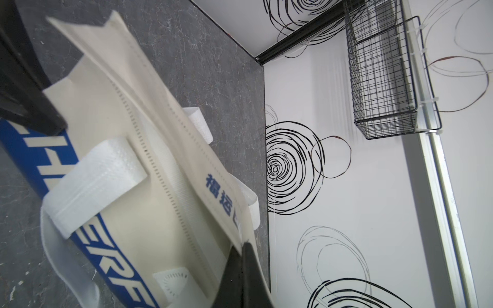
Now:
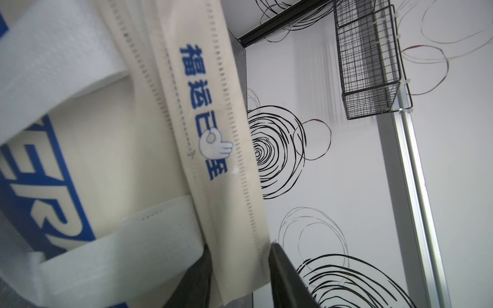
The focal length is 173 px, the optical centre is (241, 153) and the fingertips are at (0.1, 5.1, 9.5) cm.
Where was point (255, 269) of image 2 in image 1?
out of view
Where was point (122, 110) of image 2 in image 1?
[141, 202]
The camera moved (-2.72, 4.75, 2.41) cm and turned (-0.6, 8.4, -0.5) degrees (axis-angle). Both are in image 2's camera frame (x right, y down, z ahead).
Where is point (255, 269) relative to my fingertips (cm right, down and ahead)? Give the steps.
In image 1: out of view, so can't triangulate
Depth ≈ 9.9 cm
Right of the camera ≈ 0.8 cm
Down from the camera ≈ 6.2 cm
From the fingertips = (right, down, depth) - fingertips = (0.8, 6.2, 9.9) - (0.1, 5.1, 9.5) = (0.7, 1.1, 0.4) cm
Would the fingertips close on that exact spot? maybe
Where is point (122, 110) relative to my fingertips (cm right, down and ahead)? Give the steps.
In image 1: (141, 202)
Lens distortion: small
Corrected for the turn = (141, 202) rotated by (0.6, -8.4, 0.5) degrees = (104, 204)
Disparity in y = 204 - 110 = 94 px
Pixels from centre = 204 - 153 = 51 px
Depth = (focal length · move down - pixels from centre · move ahead) / disparity = (173 · 4.75 - 51 · 2.41) / 94 = (821.75 - 122.91) / 94 = 698.84 / 94 = 7.4 cm
Right of the camera ≈ -5.2 cm
Down from the camera ≈ -1.7 cm
From the fingertips = (right, down, depth) - fingertips = (-5.2, -1.7, 7.4) - (0.1, 5.1, 9.5) = (-5.3, -6.8, -2.1) cm
Would the fingertips close on that exact spot? no
